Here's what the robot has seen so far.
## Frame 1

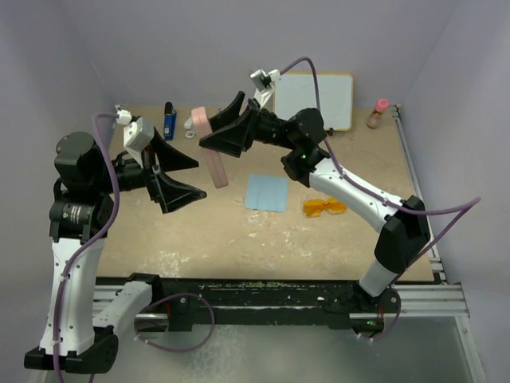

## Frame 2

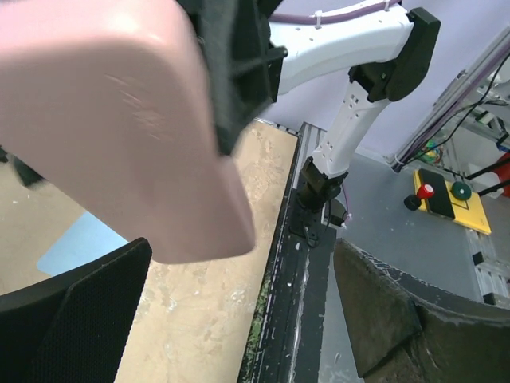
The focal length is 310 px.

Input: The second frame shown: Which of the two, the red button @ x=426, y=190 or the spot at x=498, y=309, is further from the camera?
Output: The red button @ x=426, y=190
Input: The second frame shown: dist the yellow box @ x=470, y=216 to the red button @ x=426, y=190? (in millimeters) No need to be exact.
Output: 193 mm
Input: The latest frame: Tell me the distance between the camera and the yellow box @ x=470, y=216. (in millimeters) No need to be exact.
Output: 872 mm
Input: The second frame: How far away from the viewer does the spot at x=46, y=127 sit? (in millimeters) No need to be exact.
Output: 95 mm
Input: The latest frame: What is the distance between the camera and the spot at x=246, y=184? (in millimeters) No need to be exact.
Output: 734 mm
